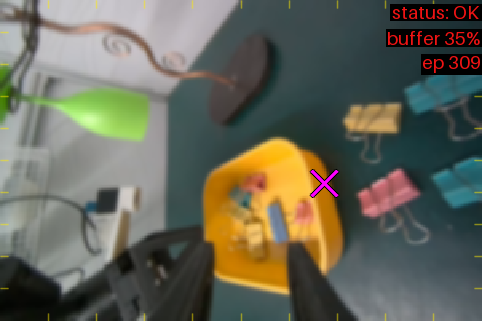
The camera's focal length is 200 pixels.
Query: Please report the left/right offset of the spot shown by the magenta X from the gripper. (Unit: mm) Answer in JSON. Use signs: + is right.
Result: {"right_mm": 97}
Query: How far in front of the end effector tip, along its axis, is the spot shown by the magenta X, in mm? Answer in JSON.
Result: {"result_mm": 135}
